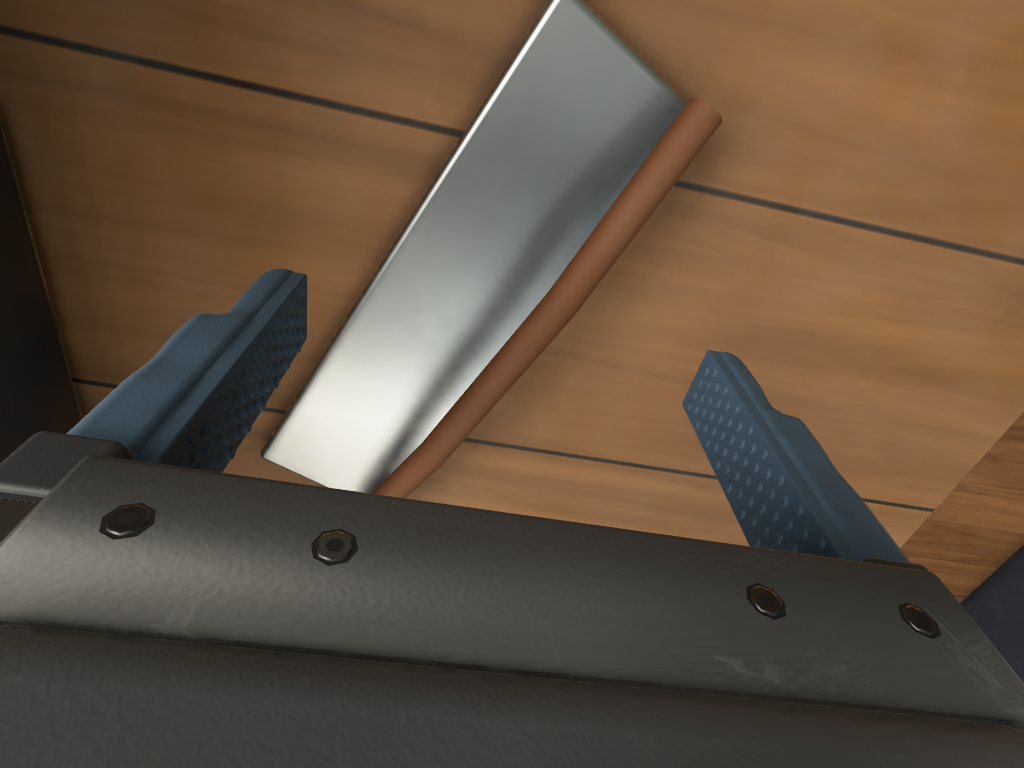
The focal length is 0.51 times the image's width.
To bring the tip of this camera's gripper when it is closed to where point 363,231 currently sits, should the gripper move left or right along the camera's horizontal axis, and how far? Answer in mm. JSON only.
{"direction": "left", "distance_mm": 54}

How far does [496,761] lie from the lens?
43 millimetres

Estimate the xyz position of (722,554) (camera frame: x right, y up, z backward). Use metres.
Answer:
(0.027, -0.022, -0.069)

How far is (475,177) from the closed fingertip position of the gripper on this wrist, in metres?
0.066

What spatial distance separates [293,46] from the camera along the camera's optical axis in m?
0.166

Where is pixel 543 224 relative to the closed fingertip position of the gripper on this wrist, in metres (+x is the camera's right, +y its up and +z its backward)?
(0.012, 0.045, -0.038)

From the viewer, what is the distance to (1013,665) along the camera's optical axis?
1.479 meters

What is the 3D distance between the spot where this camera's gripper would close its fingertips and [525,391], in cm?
8.8

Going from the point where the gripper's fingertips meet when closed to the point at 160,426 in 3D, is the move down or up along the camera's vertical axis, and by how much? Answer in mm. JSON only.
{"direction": "down", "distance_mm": 18}

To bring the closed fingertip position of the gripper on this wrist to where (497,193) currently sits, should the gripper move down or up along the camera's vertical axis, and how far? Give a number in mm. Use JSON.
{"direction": "up", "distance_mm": 54}

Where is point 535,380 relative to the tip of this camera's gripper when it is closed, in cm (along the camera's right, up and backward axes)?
(1.1, -1.0, -8.4)

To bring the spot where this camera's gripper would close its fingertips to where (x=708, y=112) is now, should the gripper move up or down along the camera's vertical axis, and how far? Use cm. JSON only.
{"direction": "up", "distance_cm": 6.7}

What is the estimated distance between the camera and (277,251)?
20.2cm

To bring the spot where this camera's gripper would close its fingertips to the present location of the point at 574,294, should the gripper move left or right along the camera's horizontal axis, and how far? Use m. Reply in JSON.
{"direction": "right", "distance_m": 0.021}

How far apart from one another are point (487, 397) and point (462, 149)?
0.083 metres

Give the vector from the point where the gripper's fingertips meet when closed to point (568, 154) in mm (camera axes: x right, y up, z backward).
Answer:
(19, 64, -26)

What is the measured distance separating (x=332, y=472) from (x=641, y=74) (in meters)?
0.204

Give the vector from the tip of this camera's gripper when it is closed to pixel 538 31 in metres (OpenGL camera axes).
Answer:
(0.008, 0.093, -0.007)

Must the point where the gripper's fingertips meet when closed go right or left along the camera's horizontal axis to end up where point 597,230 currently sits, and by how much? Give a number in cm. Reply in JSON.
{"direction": "right", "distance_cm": 2.8}

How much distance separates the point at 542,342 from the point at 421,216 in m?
0.062
